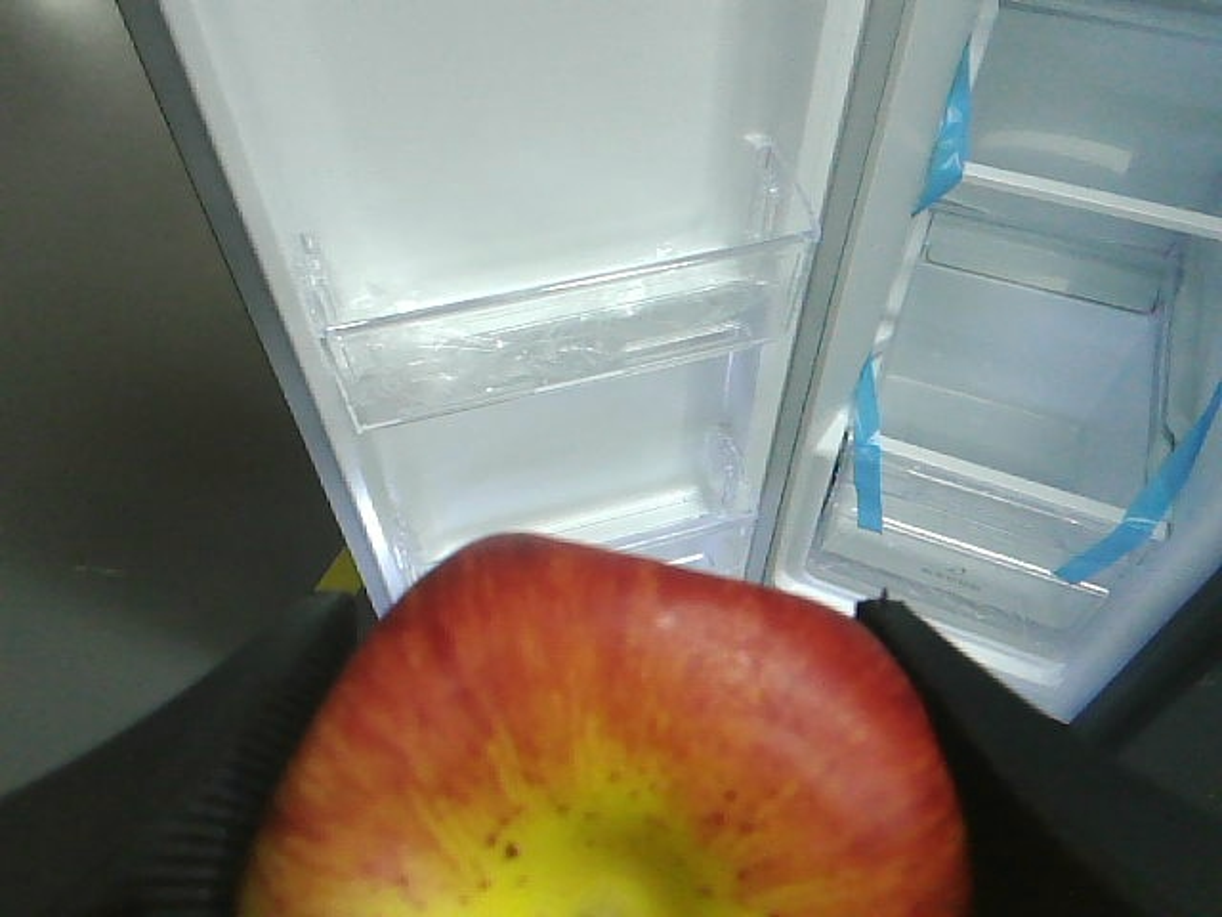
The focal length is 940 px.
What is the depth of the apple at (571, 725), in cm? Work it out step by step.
True span ≈ 5.9 cm
Opposite edges: (312, 725), (928, 725)
Span in the image = 928 − 312 = 616 px
Depth = focal length × true span ÷ span in the image = 940 × 5.9 ÷ 616 = 9.0 cm
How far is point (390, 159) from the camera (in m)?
0.497
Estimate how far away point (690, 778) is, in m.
0.086
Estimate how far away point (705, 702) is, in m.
0.088
